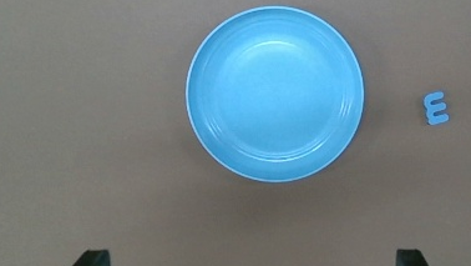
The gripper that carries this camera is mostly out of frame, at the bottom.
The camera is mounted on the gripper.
How far is it, along the gripper's heading, from the fingertips to the blue plate at (274, 78)? No need to be exact.
About 39cm.

quick one: wrist camera frame, up or down for the fingers to point at the blue plate at (274, 78)
Up.

